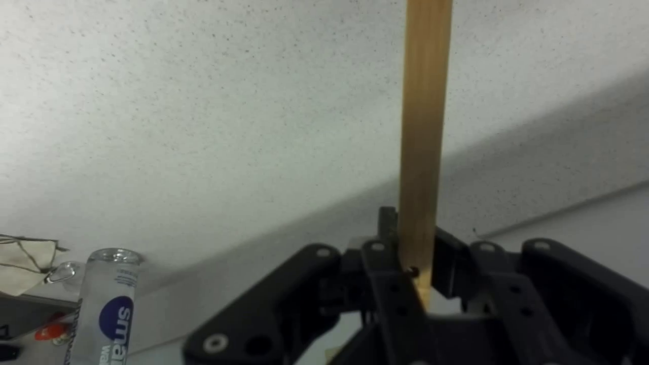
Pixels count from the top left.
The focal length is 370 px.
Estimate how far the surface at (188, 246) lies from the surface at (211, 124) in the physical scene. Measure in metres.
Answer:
They're about 0.287 m apart.
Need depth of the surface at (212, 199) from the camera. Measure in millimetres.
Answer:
Looks like 499 mm.
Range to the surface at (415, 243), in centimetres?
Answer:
That's 13.6 cm.
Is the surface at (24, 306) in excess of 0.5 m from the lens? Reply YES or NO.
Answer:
YES
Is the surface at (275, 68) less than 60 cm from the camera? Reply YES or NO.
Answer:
YES
